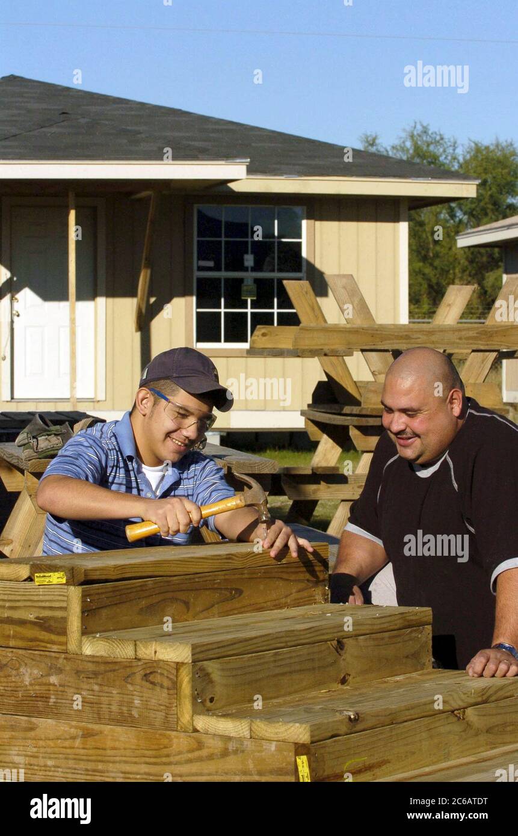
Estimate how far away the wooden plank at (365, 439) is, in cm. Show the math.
Opposite edges: (349, 432), (381, 432)
Physical span ≈ 25.6 cm
Span in the image = 381 - 349 = 32 px
Focal length ≈ 1050 px
Depth = focal length · physical span / span in the image = 1050 · 25.6 / 32 = 840.0 cm
